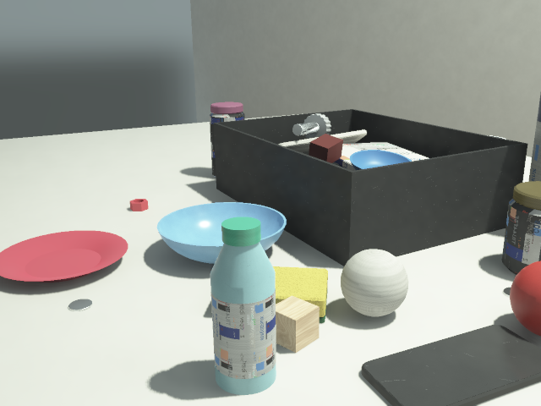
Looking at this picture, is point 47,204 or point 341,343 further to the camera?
point 47,204

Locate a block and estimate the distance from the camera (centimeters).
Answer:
[326, 148], 78.8 centimeters

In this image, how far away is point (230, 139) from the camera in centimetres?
90.1

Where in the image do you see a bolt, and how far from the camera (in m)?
(313,126), 0.938 m

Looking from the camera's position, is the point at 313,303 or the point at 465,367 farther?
the point at 313,303

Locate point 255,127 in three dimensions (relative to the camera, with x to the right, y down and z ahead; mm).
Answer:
(-27, -137, 990)

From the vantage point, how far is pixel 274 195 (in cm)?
79.5

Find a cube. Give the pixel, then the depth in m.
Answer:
(296, 323), 0.479 m

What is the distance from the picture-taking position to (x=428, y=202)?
2.267 ft

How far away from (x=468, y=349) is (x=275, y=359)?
0.171 m

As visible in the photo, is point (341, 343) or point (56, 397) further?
point (341, 343)

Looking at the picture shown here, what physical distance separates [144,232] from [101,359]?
1.045 ft

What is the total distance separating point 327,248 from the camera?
689 millimetres

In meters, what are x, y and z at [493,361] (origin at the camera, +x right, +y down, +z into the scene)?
(0.187, 0.133, 0.458)

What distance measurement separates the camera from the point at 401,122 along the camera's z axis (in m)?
0.964

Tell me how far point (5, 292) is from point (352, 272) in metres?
0.385

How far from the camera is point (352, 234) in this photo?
644 mm

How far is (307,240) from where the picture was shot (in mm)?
731

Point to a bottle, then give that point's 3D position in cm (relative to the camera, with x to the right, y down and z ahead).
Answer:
(243, 309), at (-2.0, 8.0, 41.0)

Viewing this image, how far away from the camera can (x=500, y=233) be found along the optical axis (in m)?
0.762

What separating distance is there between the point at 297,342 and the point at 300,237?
272 mm
